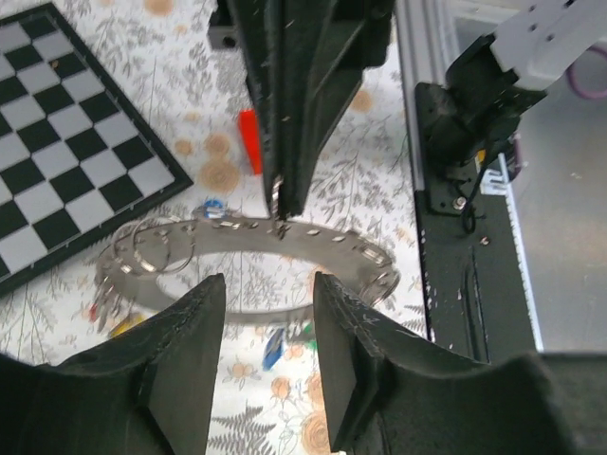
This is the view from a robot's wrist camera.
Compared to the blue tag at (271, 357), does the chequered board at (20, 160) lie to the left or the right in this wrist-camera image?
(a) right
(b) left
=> b
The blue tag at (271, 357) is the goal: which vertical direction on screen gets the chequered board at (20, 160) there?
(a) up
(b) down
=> b
